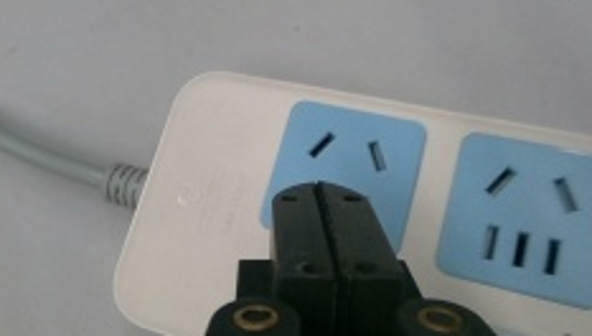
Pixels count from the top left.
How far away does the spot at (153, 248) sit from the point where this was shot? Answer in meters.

about 0.138 m

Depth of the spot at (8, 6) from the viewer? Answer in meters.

about 0.209 m

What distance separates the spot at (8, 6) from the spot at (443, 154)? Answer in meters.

about 0.176 m

